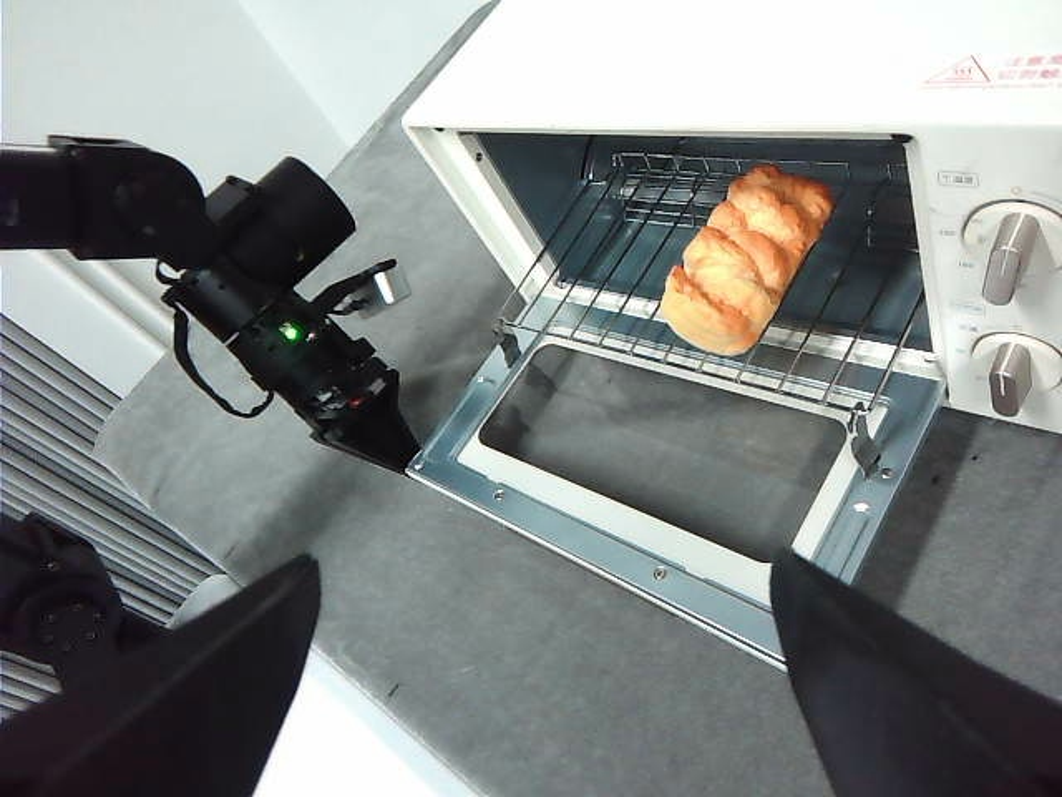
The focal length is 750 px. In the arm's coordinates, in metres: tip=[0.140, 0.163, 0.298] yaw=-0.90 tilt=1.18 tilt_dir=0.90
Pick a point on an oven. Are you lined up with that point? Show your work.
Oven: at (666, 464)
Going straight down, the gripper lands: below the picture
Offset right in the picture ≈ -0.058 m
Offset up in the picture ≈ 0.228 m
Picture right, in the arm's axes = (cos(yaw), sin(yaw)) = (cos(-0.90), sin(-0.90)) = (0.622, -0.783)
Picture up, in the arm's axes = (-sin(yaw), cos(yaw)) = (0.783, 0.622)
Move = offset right · picture right + offset up · picture up = -0.058 · (0.622, -0.783) + 0.228 · (0.783, 0.622) = (0.142, 0.187) m
New position = tip + move = (0.140, 0.163) + (0.142, 0.187) = (0.282, 0.350) m
Length of the move = √(0.142² + 0.187²) = 0.235 m
Lined up (within 0.02 m)? 0.235 ≥ 0.02, so no
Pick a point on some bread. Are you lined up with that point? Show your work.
Bread: at (739, 266)
Going straight down, the gripper lands: below the picture
Offset right in the picture ≈ 0.029 m
Offset up in the picture ≈ 0.235 m
Picture right, in the arm's axes = (cos(yaw), sin(yaw)) = (cos(-0.90), sin(-0.90)) = (0.622, -0.783)
Picture up, in the arm's axes = (-sin(yaw), cos(yaw)) = (0.783, 0.622)
Move = offset right · picture right + offset up · picture up = 0.029 · (0.622, -0.783) + 0.235 · (0.783, 0.622) = (0.202, 0.123) m
New position = tip + move = (0.140, 0.163) + (0.202, 0.123) = (0.342, 0.286) m
Length of the move = √(0.202² + 0.123²) = 0.237 m
Lined up (within 0.02 m)? 0.237 ≥ 0.02, so no
